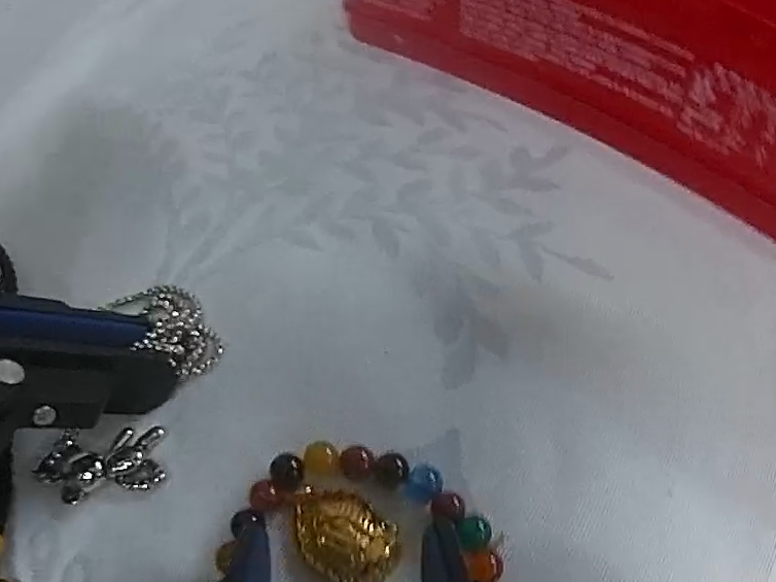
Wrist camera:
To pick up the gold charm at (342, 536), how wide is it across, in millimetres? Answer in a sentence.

The breadth of the gold charm at (342, 536) is about 19 millimetres.

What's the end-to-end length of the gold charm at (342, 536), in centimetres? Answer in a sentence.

Measured along its longest side, the gold charm at (342, 536) is about 2.7 centimetres.

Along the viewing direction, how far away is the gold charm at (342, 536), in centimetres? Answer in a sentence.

In camera coordinates, the gold charm at (342, 536) has a depth of 13.0 centimetres.

